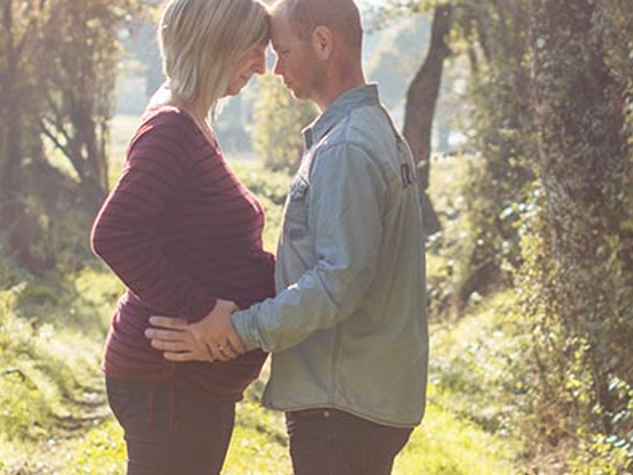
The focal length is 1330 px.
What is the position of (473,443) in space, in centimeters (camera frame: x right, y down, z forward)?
(129, 169, 1080)

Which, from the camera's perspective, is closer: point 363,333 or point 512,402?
point 363,333

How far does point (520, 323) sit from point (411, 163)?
7757 mm

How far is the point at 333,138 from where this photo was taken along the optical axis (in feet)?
12.9

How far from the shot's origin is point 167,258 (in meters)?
3.92

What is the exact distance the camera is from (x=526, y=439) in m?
10.7

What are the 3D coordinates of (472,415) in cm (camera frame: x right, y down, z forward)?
(146, 166, 1232)

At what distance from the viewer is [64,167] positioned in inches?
1314

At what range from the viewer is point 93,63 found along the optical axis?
1183 inches

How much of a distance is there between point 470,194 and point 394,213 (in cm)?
1553

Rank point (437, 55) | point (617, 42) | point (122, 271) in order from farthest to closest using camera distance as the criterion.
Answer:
point (437, 55) → point (617, 42) → point (122, 271)

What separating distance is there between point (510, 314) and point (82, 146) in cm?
2003

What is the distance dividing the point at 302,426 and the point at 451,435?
23.5ft

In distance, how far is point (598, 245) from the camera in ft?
33.2

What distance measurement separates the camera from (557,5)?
10521mm

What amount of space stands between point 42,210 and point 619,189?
1835cm

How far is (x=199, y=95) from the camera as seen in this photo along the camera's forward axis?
13.2 feet

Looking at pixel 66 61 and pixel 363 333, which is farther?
pixel 66 61

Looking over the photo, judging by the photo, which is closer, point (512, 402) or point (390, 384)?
point (390, 384)

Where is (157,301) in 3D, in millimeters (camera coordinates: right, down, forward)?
(-456, 184, 3857)

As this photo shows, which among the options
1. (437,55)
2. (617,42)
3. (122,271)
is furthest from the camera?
(437,55)

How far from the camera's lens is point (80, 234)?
91.9 feet

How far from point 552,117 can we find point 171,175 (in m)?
7.00
